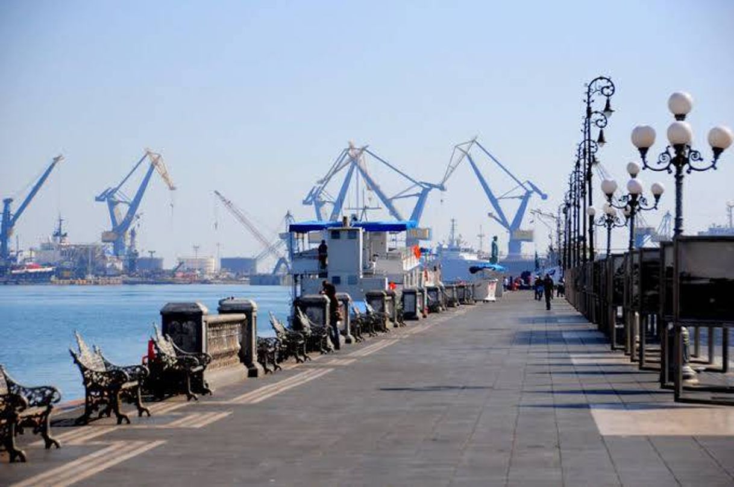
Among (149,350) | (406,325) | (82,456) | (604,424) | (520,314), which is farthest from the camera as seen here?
(520,314)

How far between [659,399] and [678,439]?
4.78 metres

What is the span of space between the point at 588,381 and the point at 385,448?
9266mm

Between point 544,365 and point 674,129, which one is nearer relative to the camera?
point 674,129

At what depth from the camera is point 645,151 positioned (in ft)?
80.1

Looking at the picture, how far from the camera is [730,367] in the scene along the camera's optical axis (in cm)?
2652

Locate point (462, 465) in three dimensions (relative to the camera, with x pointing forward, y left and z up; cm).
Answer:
(1242, -85, -197)

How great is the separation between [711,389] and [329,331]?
519 inches

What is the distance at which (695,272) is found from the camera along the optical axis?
60.0ft

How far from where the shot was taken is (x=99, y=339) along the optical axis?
75.8m

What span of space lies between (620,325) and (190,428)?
22.5 metres

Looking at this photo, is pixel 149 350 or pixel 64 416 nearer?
pixel 64 416

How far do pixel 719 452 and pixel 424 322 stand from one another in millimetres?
38616

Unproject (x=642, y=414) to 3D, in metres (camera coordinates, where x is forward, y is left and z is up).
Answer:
(16.77, -3.30, -2.06)

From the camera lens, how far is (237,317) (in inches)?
904

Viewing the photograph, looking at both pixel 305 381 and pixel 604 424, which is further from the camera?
pixel 305 381

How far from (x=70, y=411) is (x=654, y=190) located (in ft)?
78.1

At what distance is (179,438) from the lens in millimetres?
14578

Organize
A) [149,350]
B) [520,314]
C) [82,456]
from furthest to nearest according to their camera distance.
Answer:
[520,314], [149,350], [82,456]

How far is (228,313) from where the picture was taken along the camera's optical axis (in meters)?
23.9

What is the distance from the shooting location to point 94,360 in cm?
1703

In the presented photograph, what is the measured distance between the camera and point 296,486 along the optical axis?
444 inches

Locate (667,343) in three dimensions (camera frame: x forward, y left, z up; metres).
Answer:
(20.20, -4.35, -1.44)
